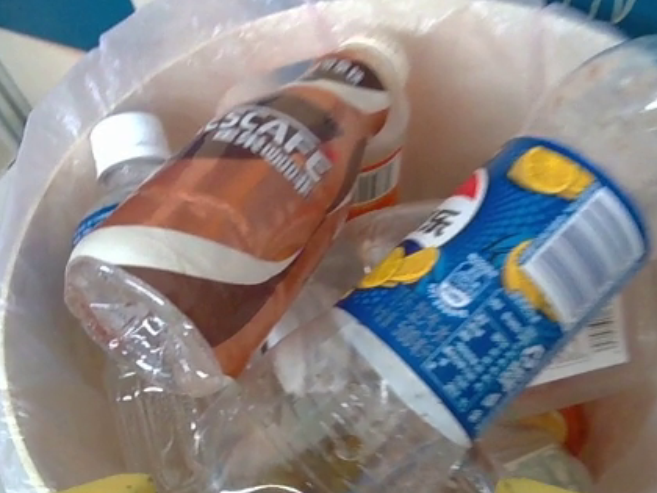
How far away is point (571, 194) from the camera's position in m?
0.170

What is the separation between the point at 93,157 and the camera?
0.839 feet

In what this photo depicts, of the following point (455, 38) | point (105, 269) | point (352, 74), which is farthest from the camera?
point (455, 38)

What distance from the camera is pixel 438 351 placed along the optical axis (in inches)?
6.24

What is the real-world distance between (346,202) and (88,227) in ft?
0.313

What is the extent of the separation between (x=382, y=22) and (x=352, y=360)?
18.3 centimetres

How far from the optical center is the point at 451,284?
16.4cm

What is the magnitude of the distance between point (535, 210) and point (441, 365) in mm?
50

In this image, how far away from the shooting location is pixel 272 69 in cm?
29.8

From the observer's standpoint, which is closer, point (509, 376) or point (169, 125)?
point (509, 376)

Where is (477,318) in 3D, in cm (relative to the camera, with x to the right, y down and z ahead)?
(3.9, 1.9, 16.1)

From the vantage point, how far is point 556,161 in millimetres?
176

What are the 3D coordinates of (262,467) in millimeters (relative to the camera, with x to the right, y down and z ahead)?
(-17, 57, 156)

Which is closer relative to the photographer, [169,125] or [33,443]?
[33,443]

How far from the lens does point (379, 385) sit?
0.525ft

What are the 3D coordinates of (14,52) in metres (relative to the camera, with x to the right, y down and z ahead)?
(-0.331, -0.204, 0.650)

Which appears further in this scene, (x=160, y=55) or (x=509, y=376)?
(x=160, y=55)

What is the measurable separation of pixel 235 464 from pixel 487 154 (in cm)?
22.9

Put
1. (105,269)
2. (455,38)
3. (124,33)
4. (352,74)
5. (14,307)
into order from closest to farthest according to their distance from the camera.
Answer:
(105,269) → (14,307) → (352,74) → (124,33) → (455,38)

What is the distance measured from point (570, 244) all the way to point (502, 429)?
8.7 cm

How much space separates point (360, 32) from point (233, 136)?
13.4 cm

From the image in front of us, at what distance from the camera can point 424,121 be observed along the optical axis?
1.071 ft

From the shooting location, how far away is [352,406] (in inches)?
6.32
